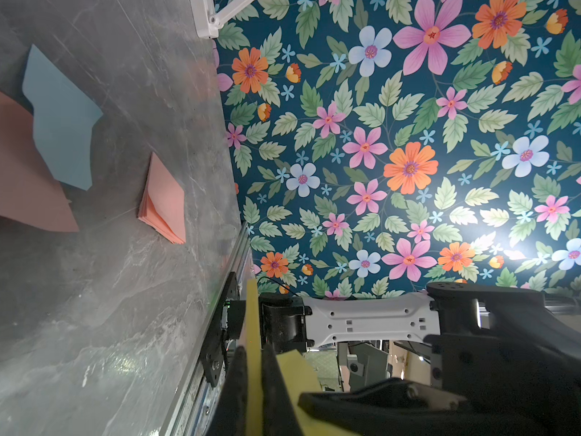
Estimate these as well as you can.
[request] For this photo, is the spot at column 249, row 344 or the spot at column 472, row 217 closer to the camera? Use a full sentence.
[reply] Looking at the spot at column 249, row 344 and the spot at column 472, row 217, what sits nearer the lens is the spot at column 249, row 344.
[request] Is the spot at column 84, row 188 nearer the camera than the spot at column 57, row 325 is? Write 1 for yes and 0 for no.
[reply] 0
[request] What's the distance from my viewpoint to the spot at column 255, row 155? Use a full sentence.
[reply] As far as I can tell, the spot at column 255, row 155 is 659 mm from the camera.
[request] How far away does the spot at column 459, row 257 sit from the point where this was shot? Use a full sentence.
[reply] The distance from the camera to the spot at column 459, row 257 is 793 mm.
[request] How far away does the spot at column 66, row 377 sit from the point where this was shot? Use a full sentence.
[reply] The estimated depth of the spot at column 66, row 377 from the camera is 136 mm.
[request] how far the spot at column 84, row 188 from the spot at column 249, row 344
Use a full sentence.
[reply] The spot at column 249, row 344 lies at a distance from the spot at column 84, row 188 of about 169 mm.
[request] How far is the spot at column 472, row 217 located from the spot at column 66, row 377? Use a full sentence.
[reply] The distance from the spot at column 472, row 217 to the spot at column 66, row 377 is 886 mm.
